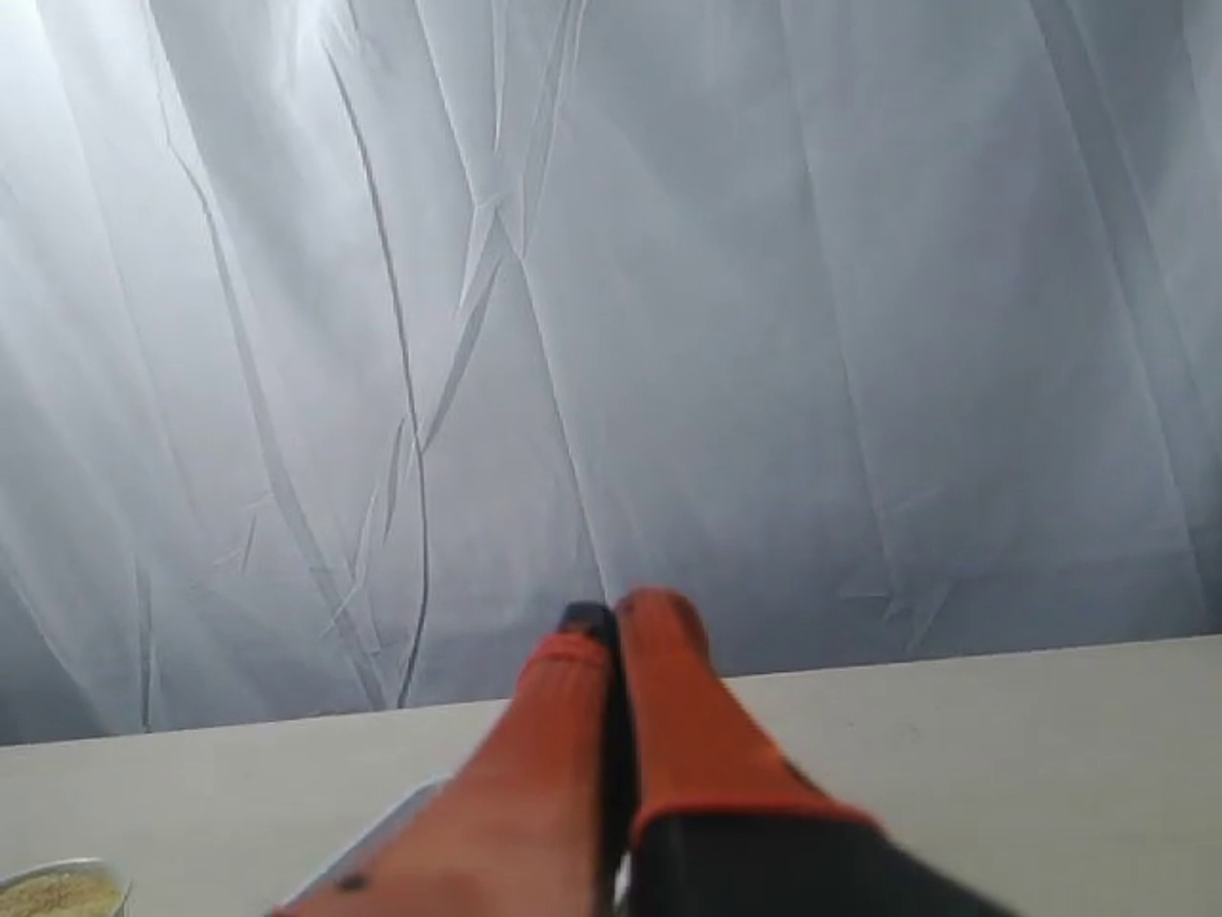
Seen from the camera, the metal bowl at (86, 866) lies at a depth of 21 in.
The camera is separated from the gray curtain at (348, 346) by 33 in.
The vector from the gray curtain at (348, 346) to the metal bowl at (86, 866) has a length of 18 in.
